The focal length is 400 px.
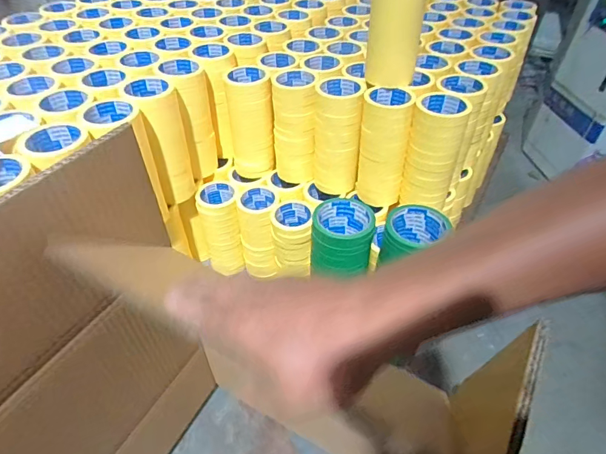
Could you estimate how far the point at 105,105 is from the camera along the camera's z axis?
27.53 inches

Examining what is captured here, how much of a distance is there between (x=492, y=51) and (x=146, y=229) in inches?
33.22

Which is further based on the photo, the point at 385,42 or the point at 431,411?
the point at 385,42

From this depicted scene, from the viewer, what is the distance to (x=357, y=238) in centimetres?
59.1

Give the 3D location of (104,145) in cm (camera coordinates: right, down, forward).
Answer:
(-16.7, -6.9, 33.8)

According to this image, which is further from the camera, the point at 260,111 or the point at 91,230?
the point at 260,111

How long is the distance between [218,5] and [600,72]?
178.9 centimetres

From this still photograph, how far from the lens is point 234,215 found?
92.6cm

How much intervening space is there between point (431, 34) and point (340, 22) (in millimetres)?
240

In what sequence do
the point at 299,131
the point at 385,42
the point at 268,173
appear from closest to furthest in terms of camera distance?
the point at 385,42 < the point at 299,131 < the point at 268,173

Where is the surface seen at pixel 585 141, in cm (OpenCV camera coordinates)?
(153.8, -46.3, 217.8)

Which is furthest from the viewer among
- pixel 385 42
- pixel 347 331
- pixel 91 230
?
pixel 385 42

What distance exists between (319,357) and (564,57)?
2558 mm

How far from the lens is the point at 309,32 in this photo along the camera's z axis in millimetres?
1036

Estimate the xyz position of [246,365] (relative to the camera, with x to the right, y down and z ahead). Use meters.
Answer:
(-0.033, 0.082, 0.236)

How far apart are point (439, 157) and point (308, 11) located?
591mm

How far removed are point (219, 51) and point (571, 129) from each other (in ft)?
7.29

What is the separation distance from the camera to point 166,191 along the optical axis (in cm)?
82.1

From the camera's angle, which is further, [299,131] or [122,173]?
[299,131]

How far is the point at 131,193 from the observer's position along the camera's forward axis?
383 millimetres

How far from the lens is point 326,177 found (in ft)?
2.90

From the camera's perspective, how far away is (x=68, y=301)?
1.214ft

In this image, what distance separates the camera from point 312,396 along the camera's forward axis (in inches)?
8.58
